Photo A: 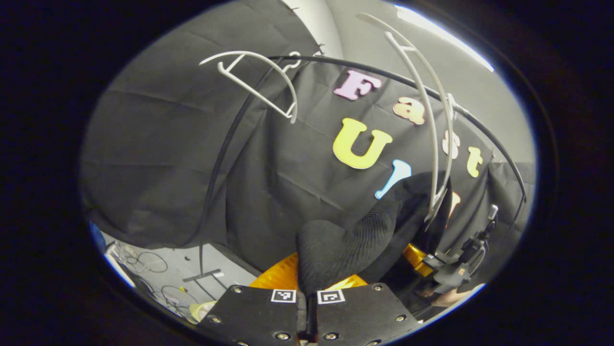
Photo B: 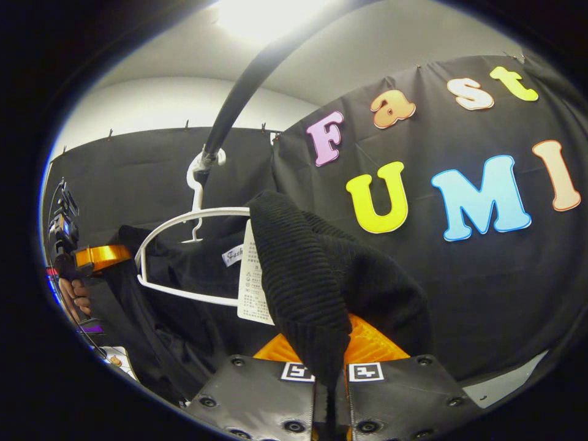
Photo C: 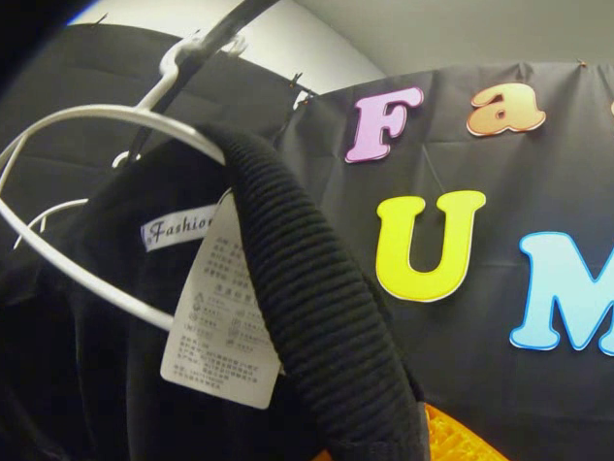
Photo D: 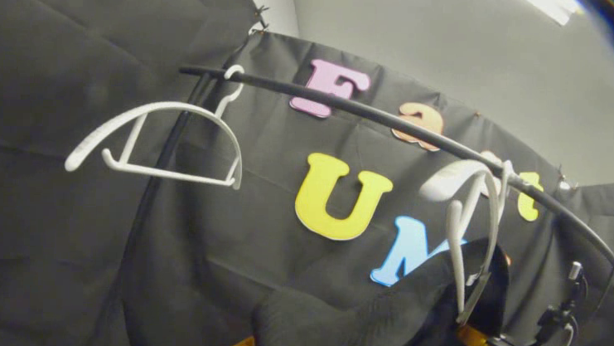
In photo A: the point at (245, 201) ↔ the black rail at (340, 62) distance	985mm
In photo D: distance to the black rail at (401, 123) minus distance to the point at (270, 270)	-543mm
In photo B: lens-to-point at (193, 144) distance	1411mm
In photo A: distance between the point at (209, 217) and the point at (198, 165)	431mm
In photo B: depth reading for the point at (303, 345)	71mm
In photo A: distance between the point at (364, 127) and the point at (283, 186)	657mm
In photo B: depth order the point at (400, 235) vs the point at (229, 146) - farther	The point at (229, 146)
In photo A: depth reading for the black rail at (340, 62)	242mm
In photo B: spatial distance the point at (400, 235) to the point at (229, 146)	1322mm
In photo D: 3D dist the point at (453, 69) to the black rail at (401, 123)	2730mm
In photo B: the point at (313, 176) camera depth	1085mm
